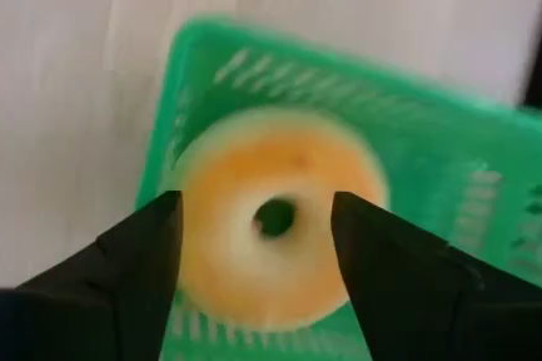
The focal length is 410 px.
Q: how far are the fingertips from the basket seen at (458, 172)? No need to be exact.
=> The basket is located 5 inches from the end effector's fingertips.
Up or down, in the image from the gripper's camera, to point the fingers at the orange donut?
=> To aim directly at the orange donut, the end effector must shift, in its own camera frame, down.
